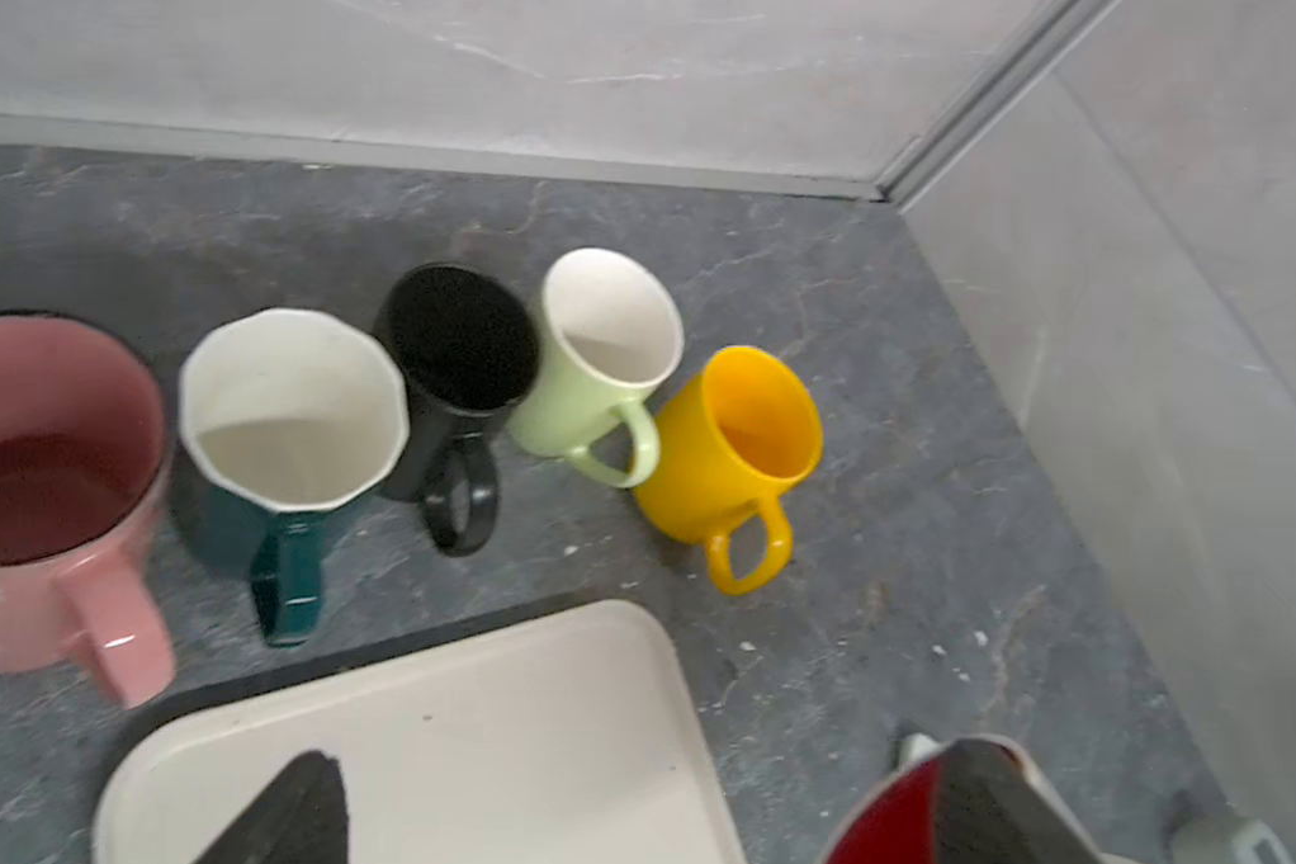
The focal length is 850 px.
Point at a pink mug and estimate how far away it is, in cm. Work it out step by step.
Pixel: (6, 426)
Edge pixels: (7, 315), (13, 671)
Size in the image = √((13 - 7)² + (671 - 315)²) = 356 px
True size ≈ 12.7 cm
Depth = focal length × true size / size in the image = 850 × 12.7 / 356 = 30.3 cm
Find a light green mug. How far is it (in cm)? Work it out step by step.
Pixel: (608, 315)
Edge pixels: (577, 468), (629, 257)
Size in the image = √((629 - 577)² + (468 - 257)²) = 217 px
True size ≈ 11.8 cm
Depth = focal length × true size / size in the image = 850 × 11.8 / 217 = 46.2 cm
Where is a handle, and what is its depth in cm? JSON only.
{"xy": [633, 405], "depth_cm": 44.5}
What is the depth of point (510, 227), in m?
0.60
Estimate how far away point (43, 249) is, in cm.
43.1
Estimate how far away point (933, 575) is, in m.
0.62
